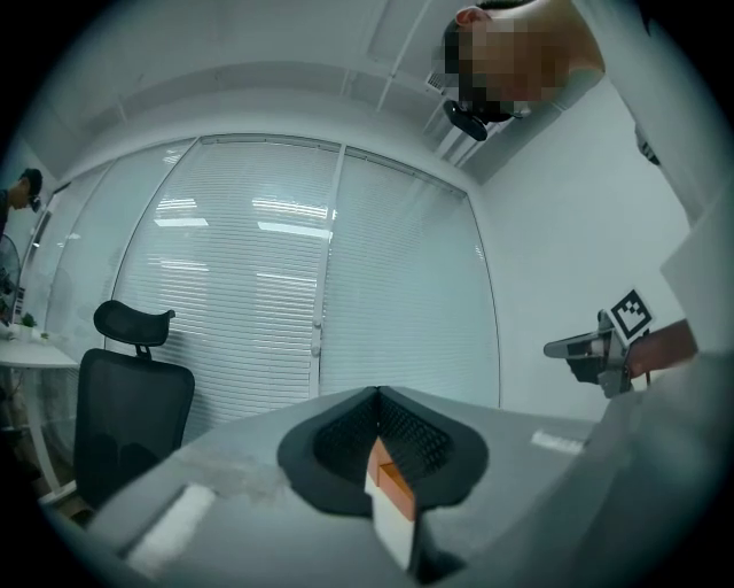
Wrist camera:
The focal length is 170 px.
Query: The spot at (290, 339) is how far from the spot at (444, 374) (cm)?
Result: 71.0 cm.
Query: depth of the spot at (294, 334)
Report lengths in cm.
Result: 61.4 cm.
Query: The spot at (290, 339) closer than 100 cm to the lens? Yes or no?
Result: Yes.
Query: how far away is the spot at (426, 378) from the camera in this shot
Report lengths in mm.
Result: 725 mm.
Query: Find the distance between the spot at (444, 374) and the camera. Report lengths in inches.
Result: 29.7 in.
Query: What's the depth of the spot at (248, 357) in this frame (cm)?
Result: 54.6 cm.
